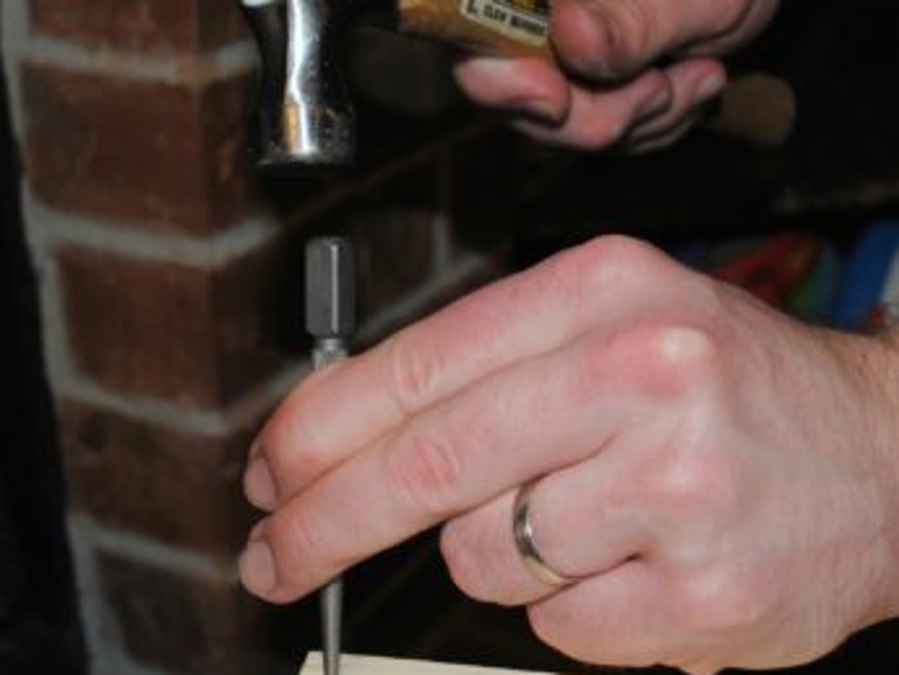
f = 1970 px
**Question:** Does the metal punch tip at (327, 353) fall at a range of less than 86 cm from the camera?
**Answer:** yes

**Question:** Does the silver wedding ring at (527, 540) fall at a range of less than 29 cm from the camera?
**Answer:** no

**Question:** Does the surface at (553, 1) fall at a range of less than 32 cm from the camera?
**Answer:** no

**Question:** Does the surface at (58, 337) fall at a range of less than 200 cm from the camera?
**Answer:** yes

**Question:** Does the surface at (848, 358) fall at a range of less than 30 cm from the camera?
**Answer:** no

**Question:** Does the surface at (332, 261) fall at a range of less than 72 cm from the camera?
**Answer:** yes

